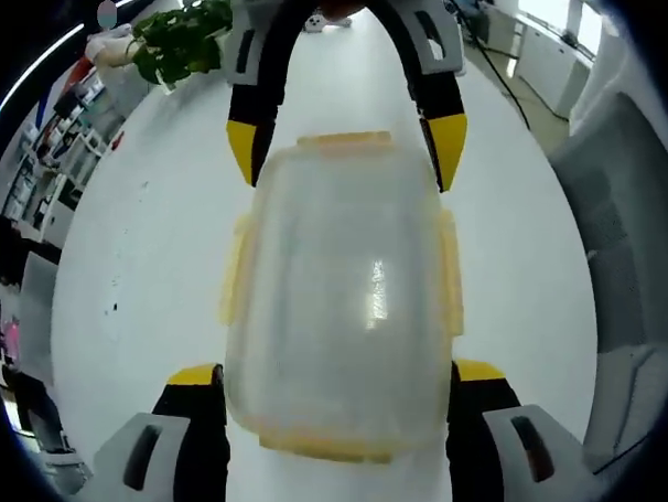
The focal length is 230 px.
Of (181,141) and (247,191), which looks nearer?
(247,191)

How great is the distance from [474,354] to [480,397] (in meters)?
0.097

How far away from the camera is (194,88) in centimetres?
42.4

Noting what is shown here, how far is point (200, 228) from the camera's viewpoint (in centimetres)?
22.6

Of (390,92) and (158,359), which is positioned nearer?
(158,359)

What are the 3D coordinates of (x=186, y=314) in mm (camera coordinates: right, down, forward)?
(-145, 62, 191)

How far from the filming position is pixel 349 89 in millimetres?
276

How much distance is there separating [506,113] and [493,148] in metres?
0.109

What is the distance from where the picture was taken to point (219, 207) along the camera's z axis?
231mm

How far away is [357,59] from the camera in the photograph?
1.050 ft

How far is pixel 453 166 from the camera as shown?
11.1cm

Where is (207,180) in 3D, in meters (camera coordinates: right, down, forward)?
(-0.157, -0.089, 0.253)

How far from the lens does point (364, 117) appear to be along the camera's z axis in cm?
24.6

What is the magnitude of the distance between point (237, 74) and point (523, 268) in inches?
10.00

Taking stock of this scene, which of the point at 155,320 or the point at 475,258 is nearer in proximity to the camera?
the point at 475,258

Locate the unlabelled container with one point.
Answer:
[340,295]

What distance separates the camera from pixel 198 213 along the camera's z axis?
0.234 metres

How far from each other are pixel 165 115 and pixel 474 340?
72.1 centimetres
